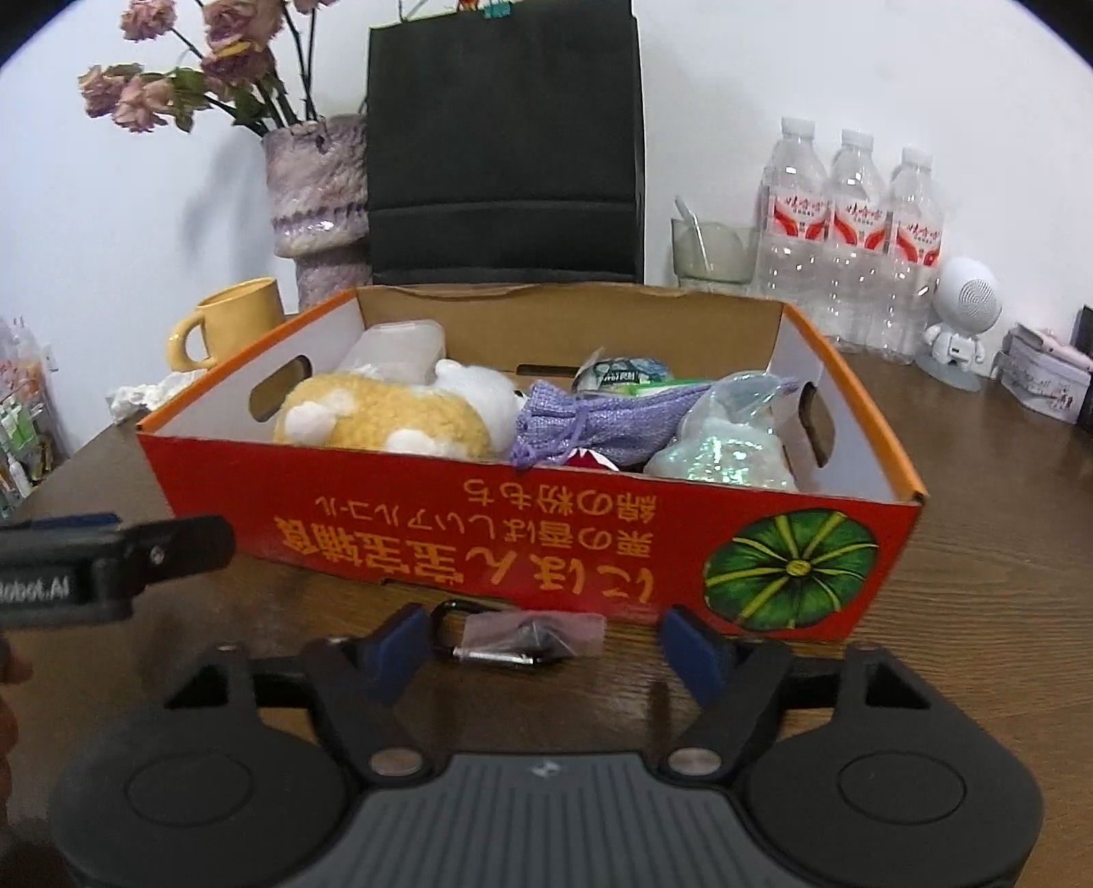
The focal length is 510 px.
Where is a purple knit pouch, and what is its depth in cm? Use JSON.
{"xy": [628, 429], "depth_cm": 21.6}
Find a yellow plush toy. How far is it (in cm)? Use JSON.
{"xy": [461, 417], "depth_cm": 20.7}
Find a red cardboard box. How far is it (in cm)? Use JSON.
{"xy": [616, 544], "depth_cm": 16.1}
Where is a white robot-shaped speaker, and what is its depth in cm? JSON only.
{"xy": [965, 300], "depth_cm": 34.4}
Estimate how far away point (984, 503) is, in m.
0.24
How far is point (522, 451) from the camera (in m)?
0.22
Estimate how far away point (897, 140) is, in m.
0.33
